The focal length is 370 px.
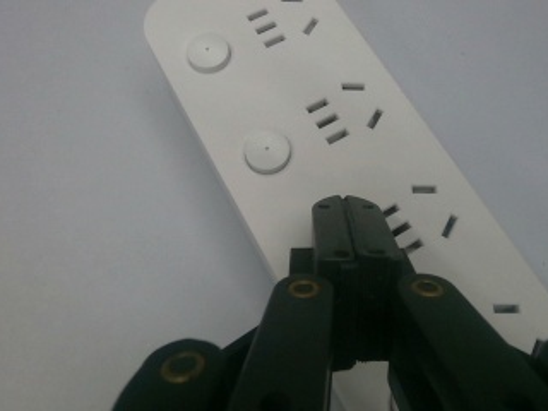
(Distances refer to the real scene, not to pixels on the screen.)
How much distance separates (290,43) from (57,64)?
0.11 metres

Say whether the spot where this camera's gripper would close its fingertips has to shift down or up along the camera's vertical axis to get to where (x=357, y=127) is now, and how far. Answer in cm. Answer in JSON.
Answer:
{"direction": "up", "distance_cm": 3.1}

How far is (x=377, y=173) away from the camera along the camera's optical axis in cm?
11.3

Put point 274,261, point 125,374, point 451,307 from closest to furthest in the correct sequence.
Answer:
point 451,307 < point 274,261 < point 125,374

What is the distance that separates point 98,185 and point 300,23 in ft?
0.32

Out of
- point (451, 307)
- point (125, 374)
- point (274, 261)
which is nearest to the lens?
point (451, 307)

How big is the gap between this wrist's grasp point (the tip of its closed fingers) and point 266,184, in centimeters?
2.3

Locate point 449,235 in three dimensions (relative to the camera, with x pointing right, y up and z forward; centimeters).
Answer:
(5.2, -0.9, 10.7)

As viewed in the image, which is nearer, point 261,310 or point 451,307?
point 451,307

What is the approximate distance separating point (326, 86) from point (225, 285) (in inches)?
3.08

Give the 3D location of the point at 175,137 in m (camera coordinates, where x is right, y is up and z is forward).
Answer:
(-0.040, 0.027, 0.154)

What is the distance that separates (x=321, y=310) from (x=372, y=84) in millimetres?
86

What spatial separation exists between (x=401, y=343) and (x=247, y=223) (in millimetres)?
57

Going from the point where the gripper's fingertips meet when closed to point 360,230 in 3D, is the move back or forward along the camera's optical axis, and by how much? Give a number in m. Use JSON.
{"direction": "back", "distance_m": 0.032}

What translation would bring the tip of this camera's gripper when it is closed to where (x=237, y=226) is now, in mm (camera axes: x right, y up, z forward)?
(-31, -2, 32)

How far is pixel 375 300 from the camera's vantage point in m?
0.07

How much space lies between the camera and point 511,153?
0.487 ft

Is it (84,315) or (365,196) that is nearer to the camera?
(365,196)

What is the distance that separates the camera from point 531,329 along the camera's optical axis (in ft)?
0.33

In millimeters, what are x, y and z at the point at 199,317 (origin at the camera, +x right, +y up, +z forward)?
(-26, -40, 134)

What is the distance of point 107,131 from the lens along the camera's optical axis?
156mm

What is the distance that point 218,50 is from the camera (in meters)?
0.13

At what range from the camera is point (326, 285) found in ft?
0.23

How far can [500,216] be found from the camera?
14.1cm

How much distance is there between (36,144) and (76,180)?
0.02 m

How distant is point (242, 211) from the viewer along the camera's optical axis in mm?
112
